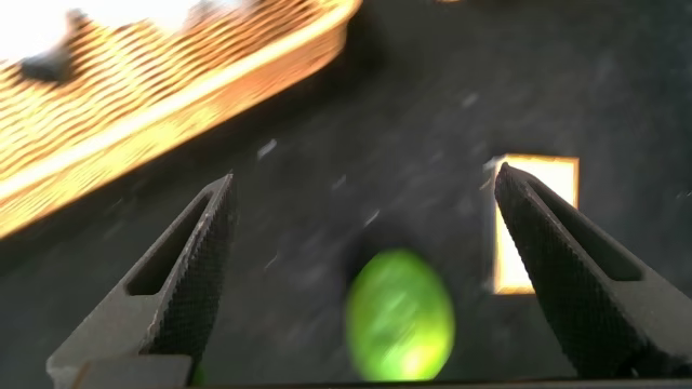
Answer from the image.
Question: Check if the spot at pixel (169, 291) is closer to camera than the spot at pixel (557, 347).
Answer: Yep.

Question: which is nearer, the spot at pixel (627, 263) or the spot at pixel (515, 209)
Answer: The spot at pixel (627, 263).

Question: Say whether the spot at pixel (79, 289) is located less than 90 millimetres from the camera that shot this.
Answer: Nope.

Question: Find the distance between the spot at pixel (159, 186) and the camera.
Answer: 239 millimetres.

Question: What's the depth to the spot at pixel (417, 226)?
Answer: 264 millimetres.

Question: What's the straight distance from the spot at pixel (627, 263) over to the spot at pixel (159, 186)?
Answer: 248 millimetres.

